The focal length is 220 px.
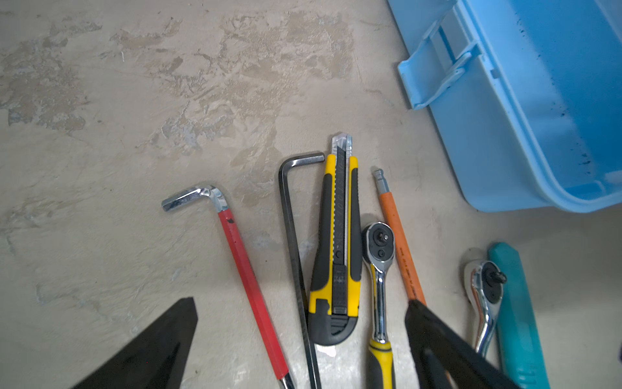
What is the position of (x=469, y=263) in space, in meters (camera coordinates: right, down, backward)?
(0.145, 0.060, -0.183)

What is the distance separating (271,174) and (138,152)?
126mm

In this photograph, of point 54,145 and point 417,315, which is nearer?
point 417,315

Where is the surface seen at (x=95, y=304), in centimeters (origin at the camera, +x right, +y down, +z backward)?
(-16.4, 8.8, -17.5)

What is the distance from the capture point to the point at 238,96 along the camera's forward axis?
0.22 metres

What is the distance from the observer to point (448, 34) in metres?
0.17

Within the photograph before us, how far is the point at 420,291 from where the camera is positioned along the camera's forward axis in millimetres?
175

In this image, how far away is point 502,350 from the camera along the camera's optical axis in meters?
0.17

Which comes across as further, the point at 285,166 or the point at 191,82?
the point at 191,82

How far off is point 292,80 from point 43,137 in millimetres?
241

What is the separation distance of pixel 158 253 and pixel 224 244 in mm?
56

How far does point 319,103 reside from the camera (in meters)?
0.22

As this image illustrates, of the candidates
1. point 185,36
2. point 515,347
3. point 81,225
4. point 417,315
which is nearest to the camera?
point 417,315

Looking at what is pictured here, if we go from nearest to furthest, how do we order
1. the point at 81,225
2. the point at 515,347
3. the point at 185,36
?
the point at 515,347 < the point at 81,225 < the point at 185,36

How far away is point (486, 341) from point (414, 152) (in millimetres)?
153

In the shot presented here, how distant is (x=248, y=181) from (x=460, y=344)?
0.17m

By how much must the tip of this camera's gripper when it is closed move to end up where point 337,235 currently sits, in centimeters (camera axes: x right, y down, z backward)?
(3.2, -1.5, -8.3)

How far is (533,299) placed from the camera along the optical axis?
18.5 centimetres

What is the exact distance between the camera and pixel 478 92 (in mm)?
159

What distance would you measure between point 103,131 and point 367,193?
25.5 centimetres

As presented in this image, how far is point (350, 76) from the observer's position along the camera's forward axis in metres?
0.23

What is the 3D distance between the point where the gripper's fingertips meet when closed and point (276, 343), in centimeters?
9.3

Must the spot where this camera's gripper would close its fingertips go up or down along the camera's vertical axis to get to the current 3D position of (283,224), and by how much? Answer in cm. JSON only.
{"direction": "up", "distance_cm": 2.1}

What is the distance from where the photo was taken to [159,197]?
0.19 metres

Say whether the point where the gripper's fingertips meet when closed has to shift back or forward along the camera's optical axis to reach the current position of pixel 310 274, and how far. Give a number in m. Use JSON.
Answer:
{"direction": "forward", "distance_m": 0.089}

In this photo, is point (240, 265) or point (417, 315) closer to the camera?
point (417, 315)

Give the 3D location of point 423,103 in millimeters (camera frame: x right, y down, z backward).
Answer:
(117, -74, -203)
